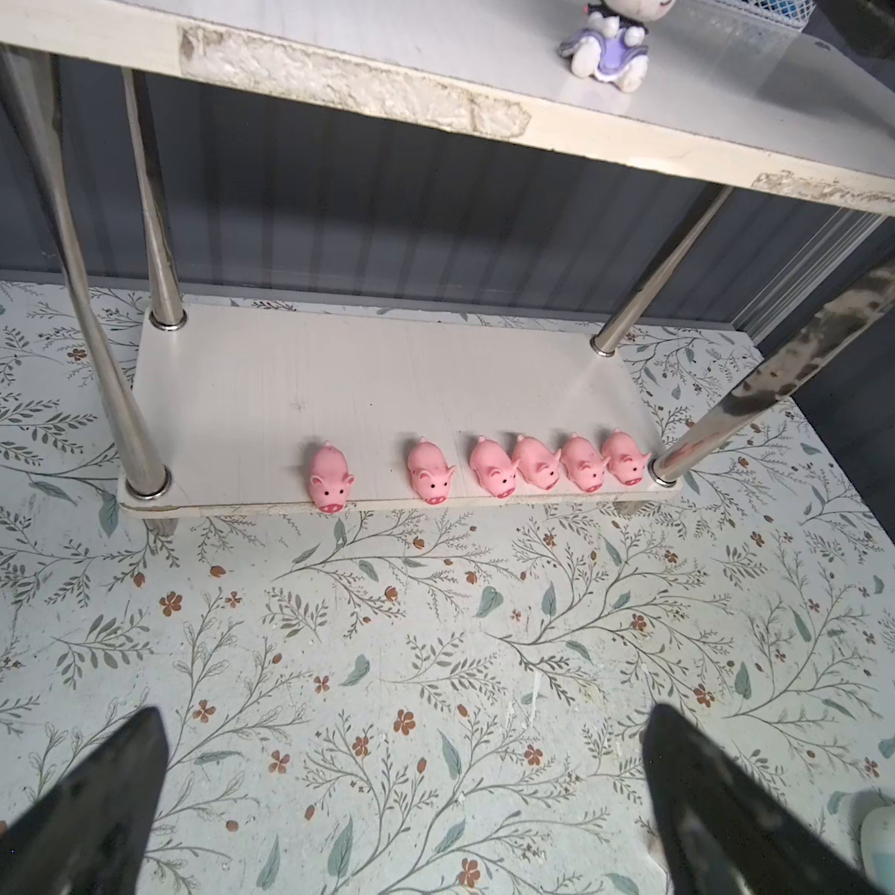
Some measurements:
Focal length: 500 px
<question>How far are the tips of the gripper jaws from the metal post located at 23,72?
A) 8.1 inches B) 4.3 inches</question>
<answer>A) 8.1 inches</answer>
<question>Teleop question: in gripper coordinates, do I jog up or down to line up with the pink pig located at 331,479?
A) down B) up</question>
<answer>A) down</answer>
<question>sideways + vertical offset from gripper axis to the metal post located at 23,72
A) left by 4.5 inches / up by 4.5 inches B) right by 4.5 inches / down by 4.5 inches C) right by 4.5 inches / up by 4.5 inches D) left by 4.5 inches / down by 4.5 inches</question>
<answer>A) left by 4.5 inches / up by 4.5 inches</answer>
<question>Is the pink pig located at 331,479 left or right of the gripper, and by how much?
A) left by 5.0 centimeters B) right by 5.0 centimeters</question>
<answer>A) left by 5.0 centimeters</answer>
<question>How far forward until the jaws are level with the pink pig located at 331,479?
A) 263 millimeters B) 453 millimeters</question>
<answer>A) 263 millimeters</answer>
